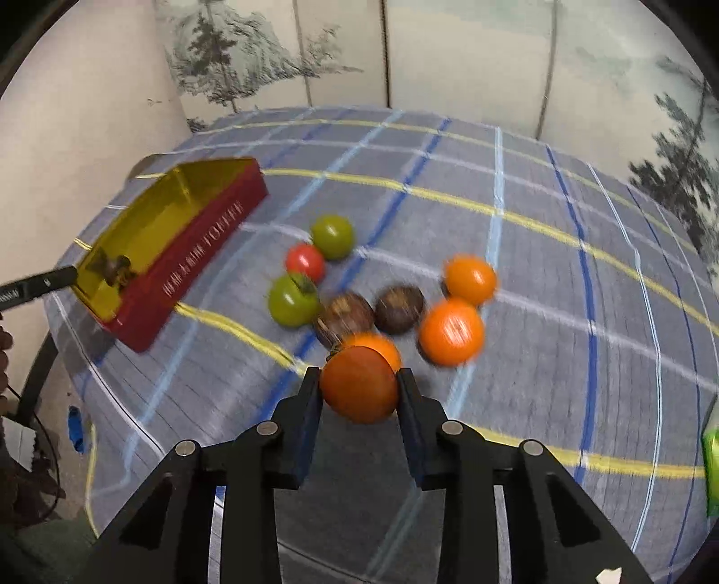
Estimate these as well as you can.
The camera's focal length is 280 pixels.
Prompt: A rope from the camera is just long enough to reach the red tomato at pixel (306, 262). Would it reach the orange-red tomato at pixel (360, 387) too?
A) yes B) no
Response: A

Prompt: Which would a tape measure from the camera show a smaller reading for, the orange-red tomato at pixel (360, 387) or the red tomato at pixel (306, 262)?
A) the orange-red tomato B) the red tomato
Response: A

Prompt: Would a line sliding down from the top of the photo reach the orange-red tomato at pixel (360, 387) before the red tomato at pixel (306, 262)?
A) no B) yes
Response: A

